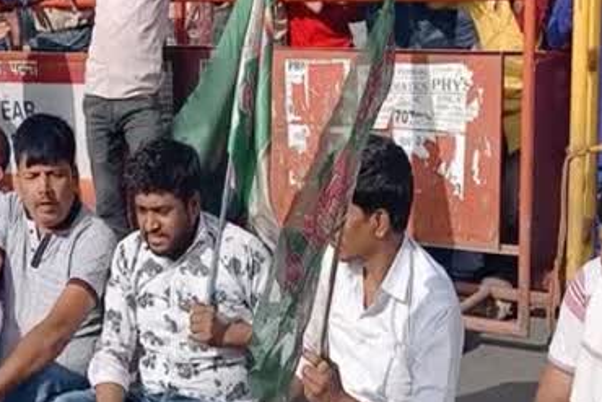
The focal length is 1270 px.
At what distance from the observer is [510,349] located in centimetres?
536

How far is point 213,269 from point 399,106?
170 cm

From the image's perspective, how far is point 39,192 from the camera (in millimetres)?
4104

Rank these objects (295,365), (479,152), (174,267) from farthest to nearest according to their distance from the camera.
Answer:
(479,152) > (174,267) > (295,365)

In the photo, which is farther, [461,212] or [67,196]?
[461,212]

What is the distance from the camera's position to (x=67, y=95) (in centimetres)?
628

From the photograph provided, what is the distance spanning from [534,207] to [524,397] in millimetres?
794

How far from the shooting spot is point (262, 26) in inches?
183

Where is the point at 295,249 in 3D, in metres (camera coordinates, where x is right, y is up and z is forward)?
(-0.01, -0.11, 2.88)

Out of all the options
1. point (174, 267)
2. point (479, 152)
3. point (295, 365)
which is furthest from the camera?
point (479, 152)

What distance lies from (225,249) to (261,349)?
994mm

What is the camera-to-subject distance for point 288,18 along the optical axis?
5864 mm

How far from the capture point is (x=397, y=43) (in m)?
5.82

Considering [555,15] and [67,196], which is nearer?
[67,196]

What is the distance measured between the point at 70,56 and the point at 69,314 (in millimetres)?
2520

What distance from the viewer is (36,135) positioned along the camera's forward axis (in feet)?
13.4

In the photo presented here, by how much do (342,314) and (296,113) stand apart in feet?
6.98

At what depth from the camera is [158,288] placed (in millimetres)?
3882

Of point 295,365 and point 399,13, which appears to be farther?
point 399,13

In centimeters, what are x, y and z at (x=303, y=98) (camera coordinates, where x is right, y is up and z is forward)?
(1, 44, 553)

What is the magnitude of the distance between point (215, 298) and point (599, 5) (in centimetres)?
196

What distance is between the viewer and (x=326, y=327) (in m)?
2.95

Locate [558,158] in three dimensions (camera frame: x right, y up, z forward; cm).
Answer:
(107, 17, 526)
